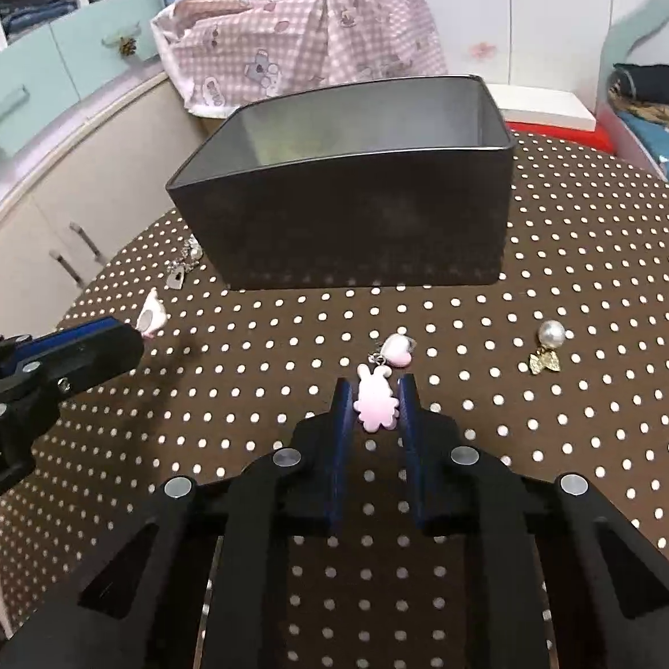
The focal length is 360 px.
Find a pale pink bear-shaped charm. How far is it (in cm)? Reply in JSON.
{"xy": [377, 409], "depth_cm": 12.4}
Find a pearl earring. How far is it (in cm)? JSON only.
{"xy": [551, 334], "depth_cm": 12.6}
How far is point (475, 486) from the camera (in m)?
0.07
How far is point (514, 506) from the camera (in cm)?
6.0
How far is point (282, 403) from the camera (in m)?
0.14
